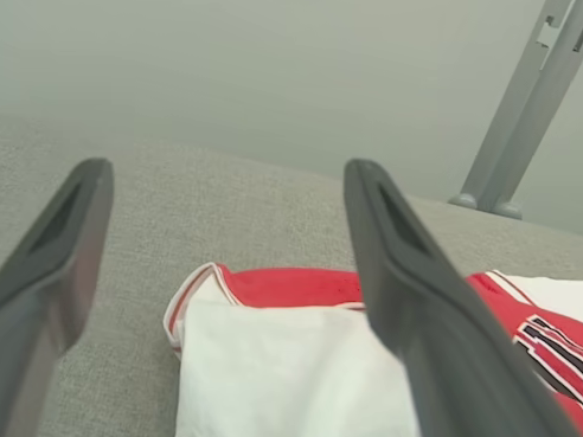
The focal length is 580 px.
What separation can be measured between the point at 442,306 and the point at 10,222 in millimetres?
334

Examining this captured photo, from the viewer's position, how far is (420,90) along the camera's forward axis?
2.539 feet

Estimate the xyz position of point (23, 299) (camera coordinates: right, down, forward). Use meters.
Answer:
(-0.034, 0.010, 0.071)

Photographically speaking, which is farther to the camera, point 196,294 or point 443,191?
point 443,191

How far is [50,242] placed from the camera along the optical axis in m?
0.081

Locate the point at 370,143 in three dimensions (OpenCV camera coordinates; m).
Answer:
(0.107, -0.104, 0.811)

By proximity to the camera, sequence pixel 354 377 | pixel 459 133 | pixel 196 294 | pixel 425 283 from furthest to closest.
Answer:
pixel 459 133, pixel 196 294, pixel 354 377, pixel 425 283

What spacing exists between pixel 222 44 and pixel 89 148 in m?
0.337

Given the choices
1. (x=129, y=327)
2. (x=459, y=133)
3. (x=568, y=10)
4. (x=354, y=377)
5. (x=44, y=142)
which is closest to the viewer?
(x=354, y=377)

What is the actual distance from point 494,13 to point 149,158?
491 mm

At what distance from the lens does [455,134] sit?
80.8 centimetres

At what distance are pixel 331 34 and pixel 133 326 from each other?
53.1 centimetres

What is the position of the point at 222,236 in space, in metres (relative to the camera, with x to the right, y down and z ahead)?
(-0.047, 0.011, 0.391)

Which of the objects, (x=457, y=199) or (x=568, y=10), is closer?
(x=568, y=10)

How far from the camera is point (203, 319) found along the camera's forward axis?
0.856 feet

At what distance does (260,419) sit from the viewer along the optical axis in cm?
24.4

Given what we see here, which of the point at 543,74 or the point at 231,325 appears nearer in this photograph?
the point at 231,325

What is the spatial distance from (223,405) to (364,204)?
0.174m

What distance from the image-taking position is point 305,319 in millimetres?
272

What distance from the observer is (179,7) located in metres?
0.704

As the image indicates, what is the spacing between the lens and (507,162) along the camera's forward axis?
2.745 ft

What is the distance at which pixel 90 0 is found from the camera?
0.694 metres

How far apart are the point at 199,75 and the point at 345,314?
55.1 cm
